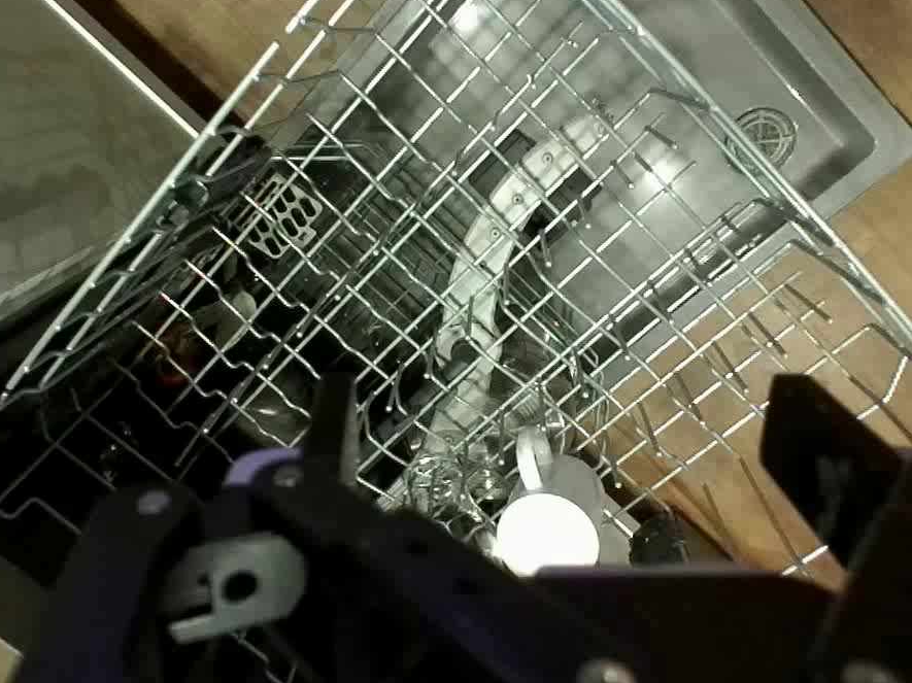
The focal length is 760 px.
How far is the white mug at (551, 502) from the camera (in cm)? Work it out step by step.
Actual size ≈ 7.3 cm
Opposite edges: (511, 499), (602, 507)
Apparent size = √((602 - 511)² + (507 - 499)²) = 91 px
Depth = focal length · actual size / apparent size = 760 · 7.3 / 91 = 61.0 cm
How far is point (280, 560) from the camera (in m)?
0.113
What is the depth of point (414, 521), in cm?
9.8
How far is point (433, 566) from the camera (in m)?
0.089
